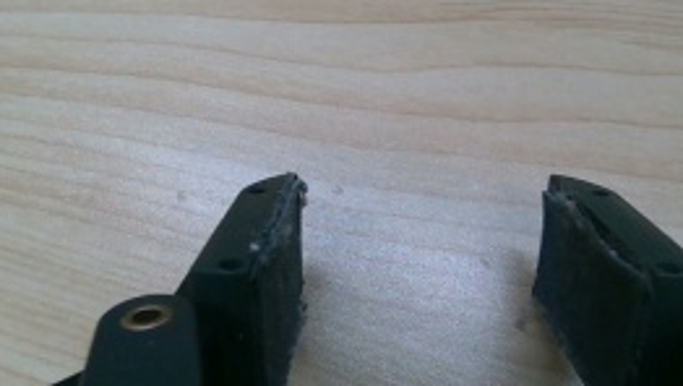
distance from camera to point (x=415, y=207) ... 118 millimetres.
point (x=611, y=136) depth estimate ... 124 millimetres.
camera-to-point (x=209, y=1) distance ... 152 millimetres.
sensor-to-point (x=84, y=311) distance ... 110 millimetres.
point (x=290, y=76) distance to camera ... 138 millimetres.
